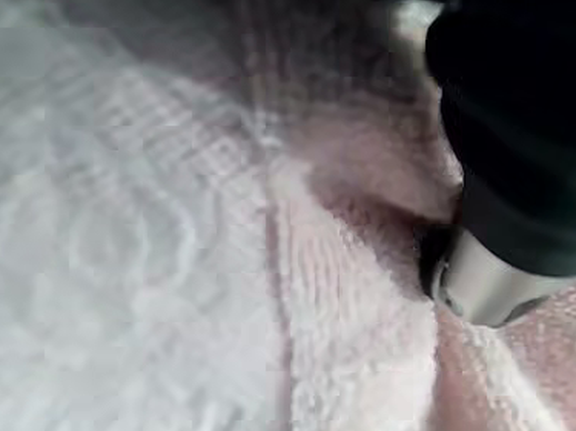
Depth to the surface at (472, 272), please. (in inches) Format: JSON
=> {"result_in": 3.0}
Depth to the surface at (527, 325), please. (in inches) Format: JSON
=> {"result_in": 3.7}
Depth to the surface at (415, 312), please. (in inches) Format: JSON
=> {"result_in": 3.6}
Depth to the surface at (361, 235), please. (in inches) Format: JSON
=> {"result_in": 3.5}
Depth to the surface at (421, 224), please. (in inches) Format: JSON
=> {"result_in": 3.5}
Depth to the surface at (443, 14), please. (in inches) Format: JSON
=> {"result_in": 2.6}
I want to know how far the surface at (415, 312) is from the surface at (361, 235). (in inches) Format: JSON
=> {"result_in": 0.8}
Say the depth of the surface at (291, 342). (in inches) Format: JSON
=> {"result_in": 3.6}
